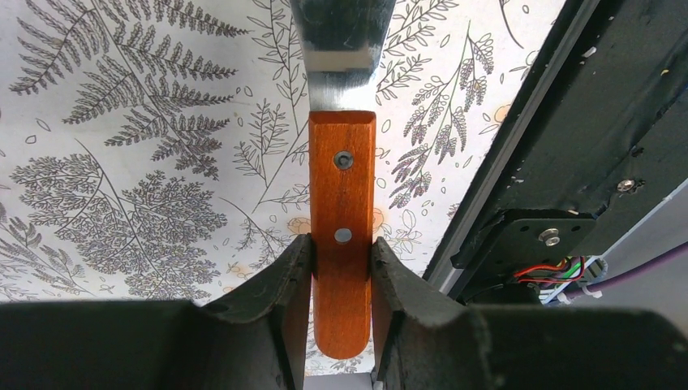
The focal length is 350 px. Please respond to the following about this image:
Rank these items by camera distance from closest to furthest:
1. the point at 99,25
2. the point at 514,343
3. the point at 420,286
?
the point at 514,343, the point at 420,286, the point at 99,25

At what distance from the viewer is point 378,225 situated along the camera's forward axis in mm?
234

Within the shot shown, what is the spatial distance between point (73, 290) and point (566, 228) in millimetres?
364

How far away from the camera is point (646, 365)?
0.100 ft

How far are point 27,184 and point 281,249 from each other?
143 mm

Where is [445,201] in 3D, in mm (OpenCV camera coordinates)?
(64, 2, 223)

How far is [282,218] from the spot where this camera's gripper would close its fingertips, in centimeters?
8.0

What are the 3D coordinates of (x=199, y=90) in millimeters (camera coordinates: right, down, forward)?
(-64, -48, 153)

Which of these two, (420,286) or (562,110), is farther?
(562,110)

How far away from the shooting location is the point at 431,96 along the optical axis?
0.17 meters

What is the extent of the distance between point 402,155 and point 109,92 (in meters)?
0.14

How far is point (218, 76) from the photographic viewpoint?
5.89 inches

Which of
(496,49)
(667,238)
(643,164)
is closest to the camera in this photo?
(496,49)

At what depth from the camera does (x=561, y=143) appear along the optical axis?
0.20 meters

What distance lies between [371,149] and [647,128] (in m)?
0.18

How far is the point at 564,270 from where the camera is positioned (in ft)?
0.96

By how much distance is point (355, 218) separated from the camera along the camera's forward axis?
124mm

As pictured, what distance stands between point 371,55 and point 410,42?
5.3 cm

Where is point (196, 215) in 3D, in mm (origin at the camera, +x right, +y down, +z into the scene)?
(-90, 10, 210)

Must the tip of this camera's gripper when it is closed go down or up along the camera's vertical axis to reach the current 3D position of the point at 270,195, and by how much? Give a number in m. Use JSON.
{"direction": "up", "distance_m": 0.021}

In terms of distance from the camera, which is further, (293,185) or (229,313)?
(293,185)

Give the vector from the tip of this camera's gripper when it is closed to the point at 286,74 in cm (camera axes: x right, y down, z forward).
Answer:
(-2.4, -7.3, 0.3)

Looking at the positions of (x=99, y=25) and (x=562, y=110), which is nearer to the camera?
(x=99, y=25)

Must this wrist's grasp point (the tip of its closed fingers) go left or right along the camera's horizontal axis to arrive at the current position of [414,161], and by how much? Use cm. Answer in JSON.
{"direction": "right", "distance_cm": 4.1}

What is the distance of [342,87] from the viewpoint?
10.8 cm

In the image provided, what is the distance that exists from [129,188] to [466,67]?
0.18 metres

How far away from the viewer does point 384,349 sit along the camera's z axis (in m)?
0.08
